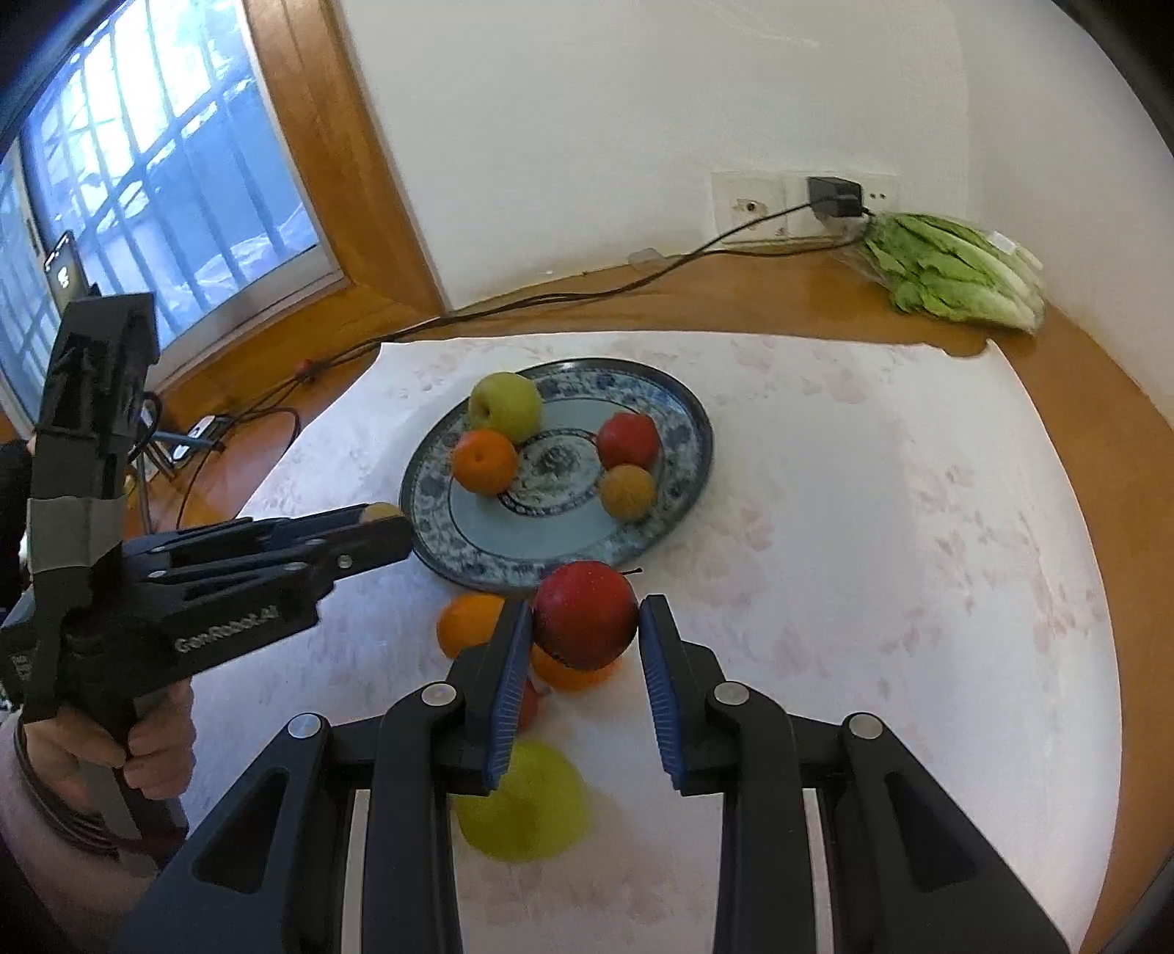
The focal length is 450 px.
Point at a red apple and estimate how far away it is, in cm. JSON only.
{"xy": [585, 607], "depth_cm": 11.3}
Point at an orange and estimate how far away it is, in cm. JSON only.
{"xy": [483, 455], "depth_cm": 22.8}
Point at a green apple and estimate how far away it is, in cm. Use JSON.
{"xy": [503, 402], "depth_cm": 24.4}
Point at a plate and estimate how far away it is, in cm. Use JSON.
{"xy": [499, 544], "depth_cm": 22.4}
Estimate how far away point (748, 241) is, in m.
0.447
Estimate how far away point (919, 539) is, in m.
0.174
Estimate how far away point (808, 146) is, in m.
0.362
